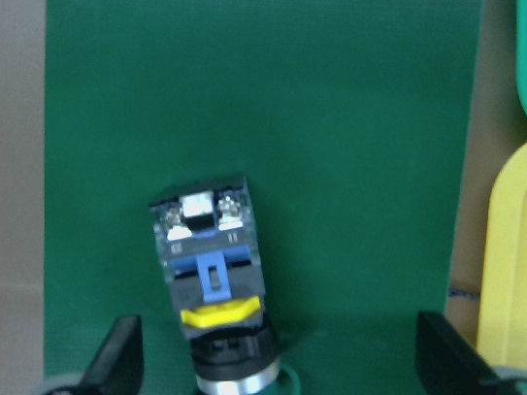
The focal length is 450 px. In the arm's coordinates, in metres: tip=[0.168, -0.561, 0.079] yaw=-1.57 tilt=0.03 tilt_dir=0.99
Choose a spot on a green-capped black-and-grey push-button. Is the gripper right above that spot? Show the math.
Green-capped black-and-grey push-button: pixel (214, 289)
Going straight down, the gripper lands at: (277, 327)
Gap right in the image ≈ -0.020 m
Gap up in the image ≈ 0.022 m
Image right, in the arm's axes = (cos(yaw), sin(yaw)) = (cos(-1.57), sin(-1.57)) = (0.001, -1.000)
Image up, in the arm's axes = (-sin(yaw), cos(yaw)) = (1.000, 0.001)
Move = gap right × image right + gap up × image up = -0.020 × (0.001, -1.000) + 0.022 × (1.000, 0.001) = (0.022, 0.020) m
Goal = tip + move = (0.168, -0.561) + (0.022, 0.020) = (0.190, -0.541) m
Length of the move = √(0.022² + 0.020²) = 0.030 m
Lined up (within 0.02 m)? 0.030 ≥ 0.02, so no
